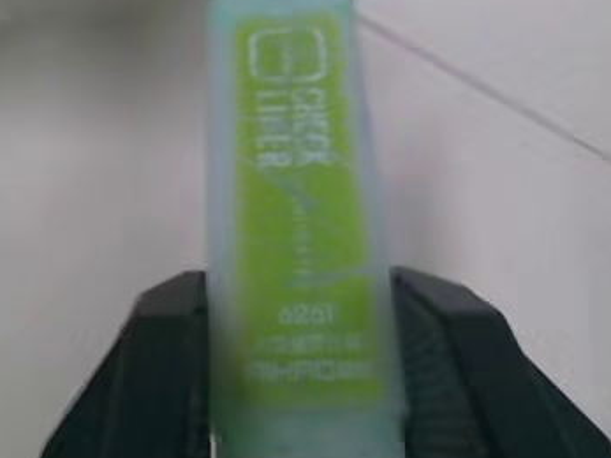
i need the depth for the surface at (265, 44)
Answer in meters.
0.103 meters.

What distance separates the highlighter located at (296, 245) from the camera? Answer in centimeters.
8.9 centimeters.

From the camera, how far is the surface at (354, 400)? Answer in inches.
3.2 inches.

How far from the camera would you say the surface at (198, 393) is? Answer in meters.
0.069 meters.

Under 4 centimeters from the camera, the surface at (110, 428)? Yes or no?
No.

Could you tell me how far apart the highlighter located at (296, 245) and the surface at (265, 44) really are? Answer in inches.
1.3 inches.

